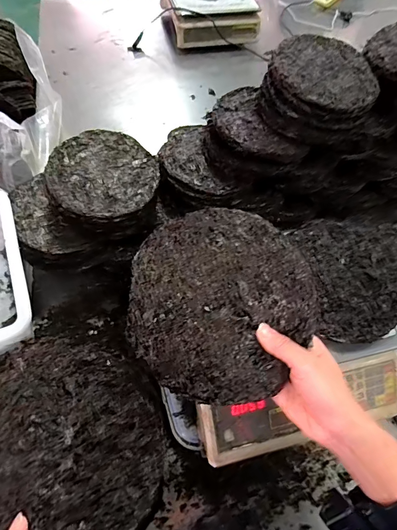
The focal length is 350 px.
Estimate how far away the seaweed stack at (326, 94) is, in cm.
67.5
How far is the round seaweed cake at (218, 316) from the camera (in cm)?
37.0
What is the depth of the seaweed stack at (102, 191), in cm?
70.7
